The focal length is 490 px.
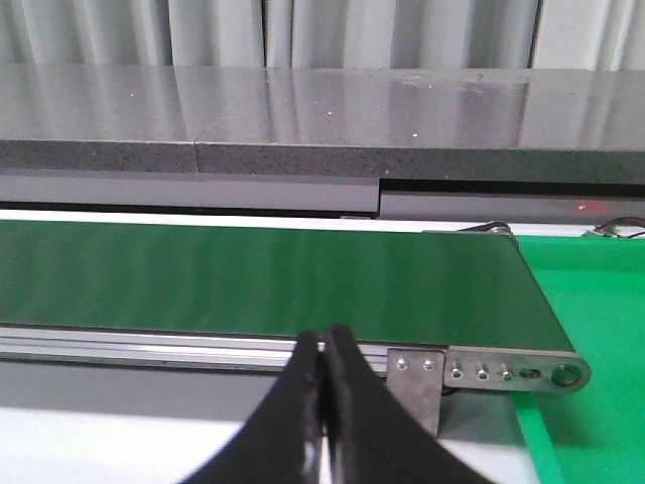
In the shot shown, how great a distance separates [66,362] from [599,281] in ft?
1.55

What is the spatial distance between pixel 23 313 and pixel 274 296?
0.16m

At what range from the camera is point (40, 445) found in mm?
315

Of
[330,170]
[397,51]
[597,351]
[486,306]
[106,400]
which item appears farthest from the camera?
[397,51]

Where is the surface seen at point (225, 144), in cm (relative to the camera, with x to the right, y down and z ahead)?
(-11.1, -10.1, 58.4)

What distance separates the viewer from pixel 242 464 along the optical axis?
6.5 cm

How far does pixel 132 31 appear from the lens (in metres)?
1.23

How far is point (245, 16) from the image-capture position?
45.70 inches

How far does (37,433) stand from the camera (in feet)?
1.06

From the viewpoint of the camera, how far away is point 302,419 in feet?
0.25

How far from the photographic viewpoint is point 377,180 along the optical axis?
0.60 metres

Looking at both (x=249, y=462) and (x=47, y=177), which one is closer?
(x=249, y=462)

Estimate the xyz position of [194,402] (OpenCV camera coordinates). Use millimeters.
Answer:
(-87, 120, 348)

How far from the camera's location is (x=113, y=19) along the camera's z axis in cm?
122.1

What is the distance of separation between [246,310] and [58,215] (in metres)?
0.43

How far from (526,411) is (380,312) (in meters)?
0.10

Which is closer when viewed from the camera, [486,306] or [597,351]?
[486,306]

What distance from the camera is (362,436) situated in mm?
71

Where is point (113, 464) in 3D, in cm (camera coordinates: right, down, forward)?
(-12.5, 14.2, 30.3)

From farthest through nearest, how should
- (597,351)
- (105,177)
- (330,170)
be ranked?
(105,177) > (330,170) > (597,351)

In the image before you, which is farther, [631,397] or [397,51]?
[397,51]

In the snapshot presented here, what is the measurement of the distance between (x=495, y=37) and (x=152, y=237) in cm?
105.1

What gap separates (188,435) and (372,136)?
0.41 m
